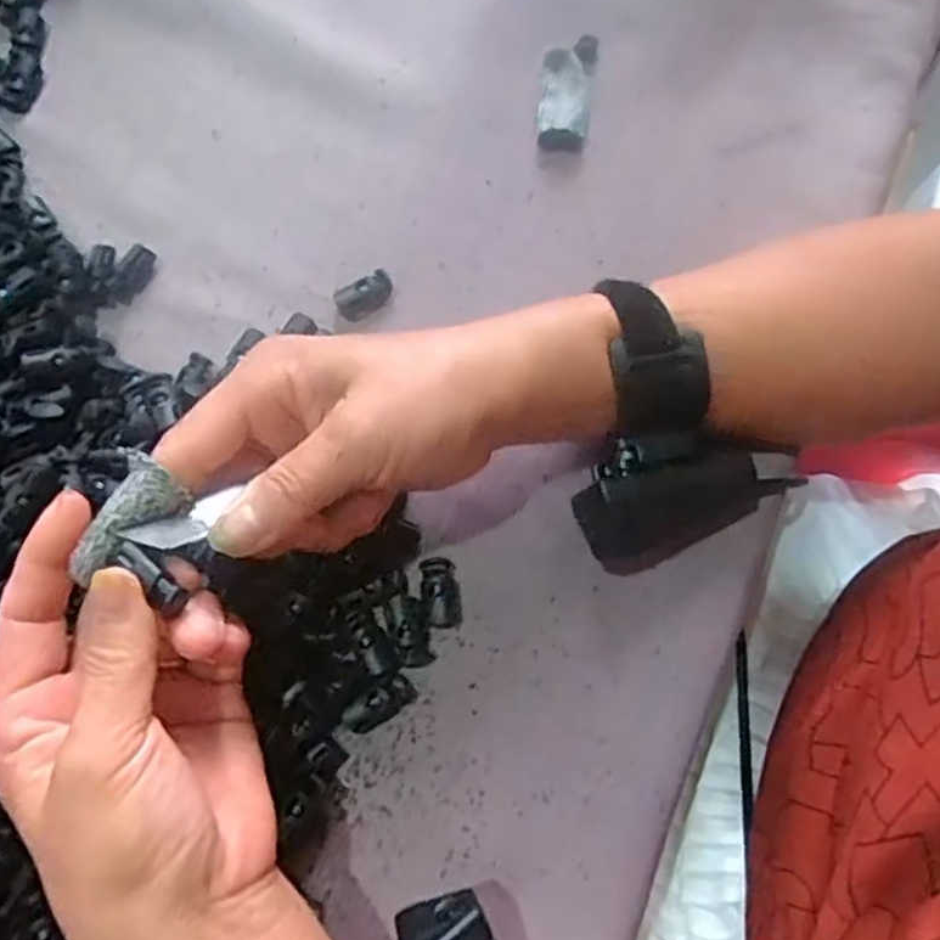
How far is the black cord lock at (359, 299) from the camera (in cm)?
38.2
